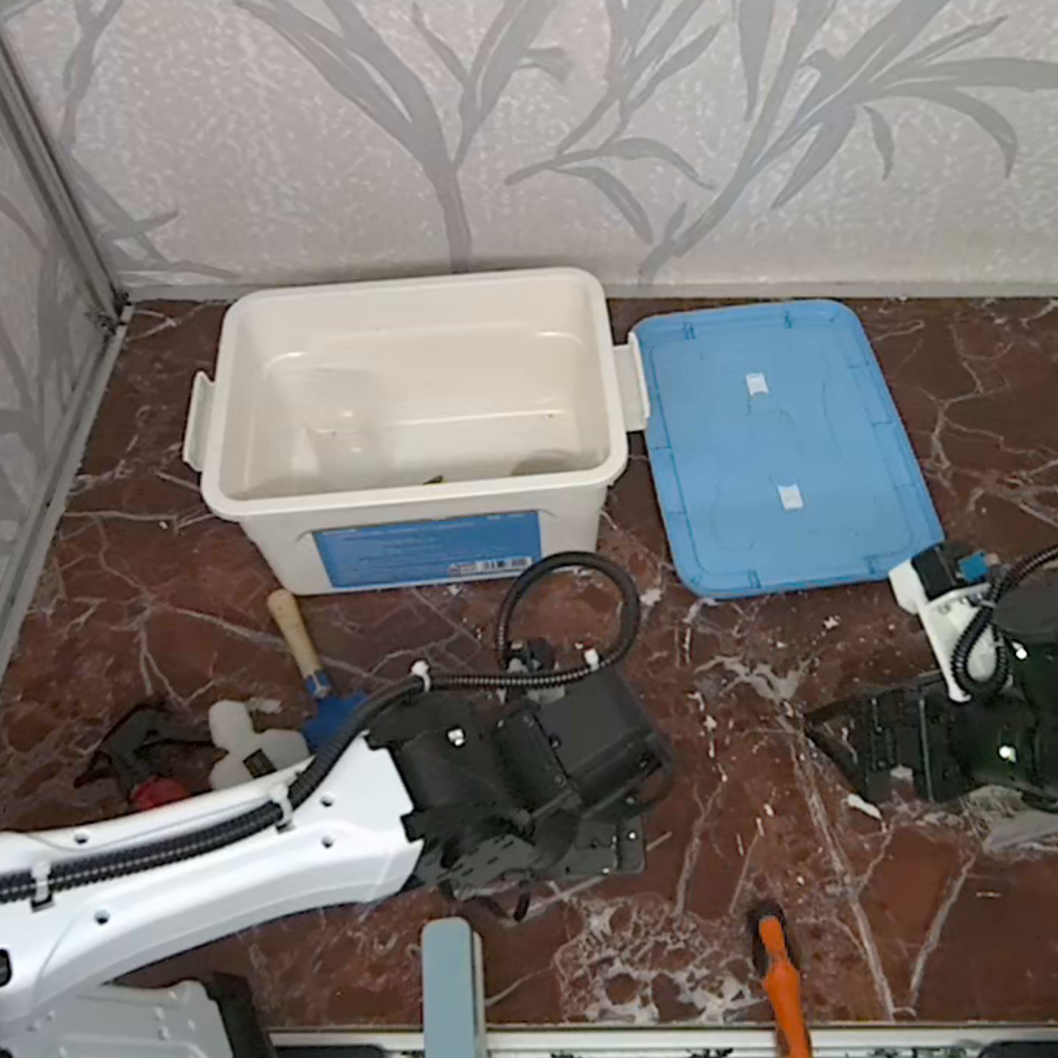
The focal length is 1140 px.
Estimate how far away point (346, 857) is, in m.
0.503
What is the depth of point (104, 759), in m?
0.880
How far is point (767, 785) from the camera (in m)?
0.895
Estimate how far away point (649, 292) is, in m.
1.261
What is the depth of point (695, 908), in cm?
83.8
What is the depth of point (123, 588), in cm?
101.3
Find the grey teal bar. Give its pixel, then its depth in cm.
(455, 953), 76.1 cm
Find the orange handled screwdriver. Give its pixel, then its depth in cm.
(776, 943), 79.2 cm
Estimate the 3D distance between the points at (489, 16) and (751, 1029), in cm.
84.2
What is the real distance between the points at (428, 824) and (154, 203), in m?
0.870
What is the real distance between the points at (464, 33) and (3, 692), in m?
0.694
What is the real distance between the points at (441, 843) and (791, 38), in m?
0.791
